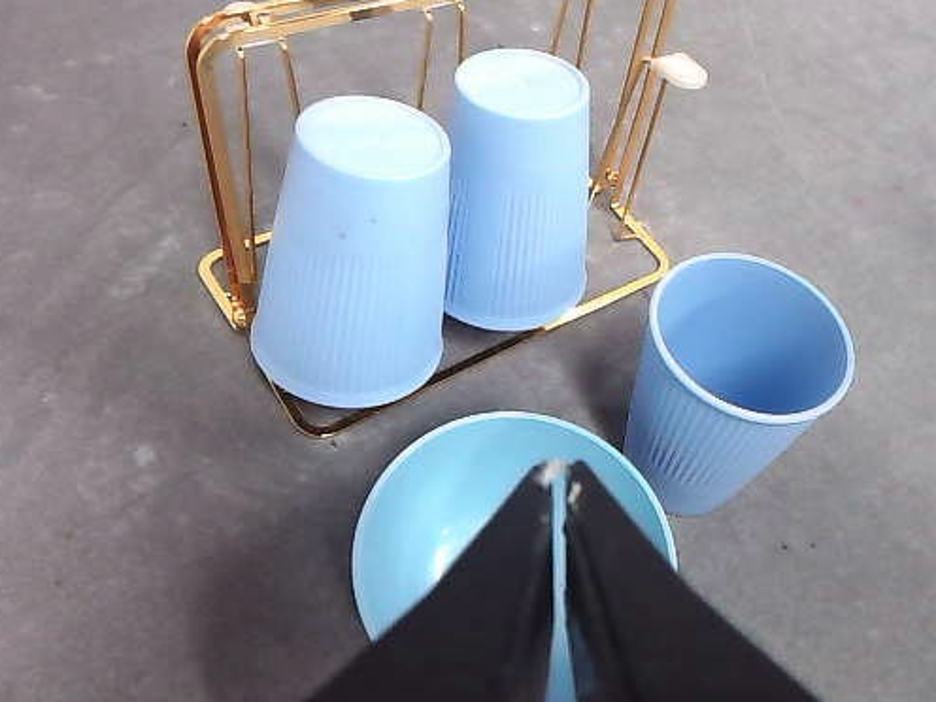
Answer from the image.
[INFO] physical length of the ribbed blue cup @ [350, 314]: 12.4 centimeters
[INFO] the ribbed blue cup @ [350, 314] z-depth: 32.8 centimeters
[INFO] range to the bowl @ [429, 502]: 34.9 centimeters
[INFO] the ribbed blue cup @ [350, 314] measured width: 6.7 centimeters
